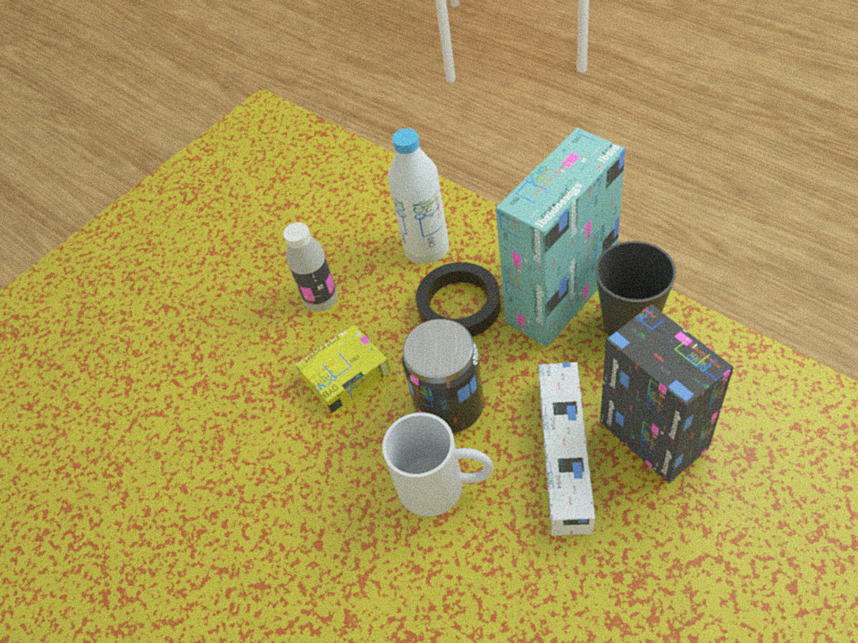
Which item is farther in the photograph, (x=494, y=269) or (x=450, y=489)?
(x=494, y=269)

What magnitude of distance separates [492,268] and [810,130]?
4.739ft

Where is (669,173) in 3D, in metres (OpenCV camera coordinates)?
(0.611, -0.375, 2.112)

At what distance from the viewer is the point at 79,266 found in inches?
46.71

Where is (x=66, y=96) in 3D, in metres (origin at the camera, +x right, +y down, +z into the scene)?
(-1.152, -0.717, 2.645)

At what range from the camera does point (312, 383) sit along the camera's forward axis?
0.98 meters

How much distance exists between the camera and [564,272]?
932mm

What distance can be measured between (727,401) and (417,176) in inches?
17.31

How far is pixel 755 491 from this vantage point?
34.03 inches

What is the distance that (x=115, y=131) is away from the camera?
2.50m

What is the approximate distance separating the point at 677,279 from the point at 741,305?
0.15 m

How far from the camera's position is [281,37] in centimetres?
268.8

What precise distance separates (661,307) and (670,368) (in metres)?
0.17

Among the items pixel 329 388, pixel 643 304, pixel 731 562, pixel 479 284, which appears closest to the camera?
pixel 731 562

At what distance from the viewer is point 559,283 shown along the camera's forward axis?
0.94 metres

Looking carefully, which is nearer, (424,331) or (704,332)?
(424,331)

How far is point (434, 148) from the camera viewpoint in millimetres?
2279
